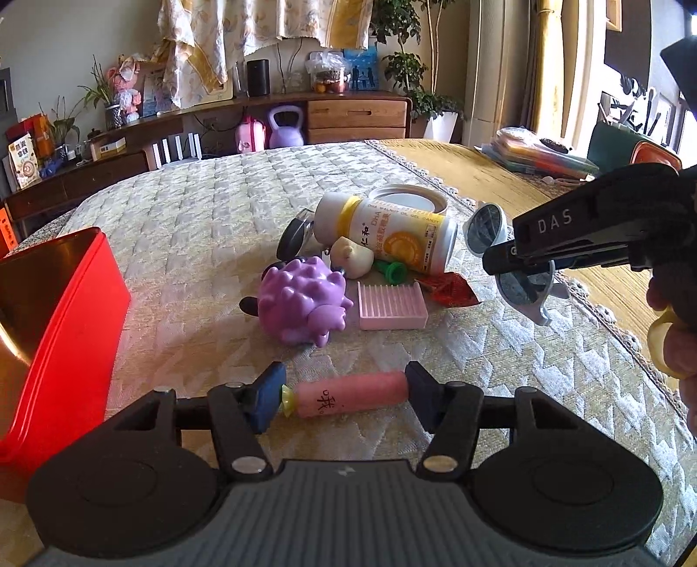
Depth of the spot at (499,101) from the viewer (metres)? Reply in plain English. Looks like 1.385 m.
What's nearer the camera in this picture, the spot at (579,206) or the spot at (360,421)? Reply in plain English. The spot at (579,206) is nearer.
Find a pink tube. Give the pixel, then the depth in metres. (351,394), 0.144 m
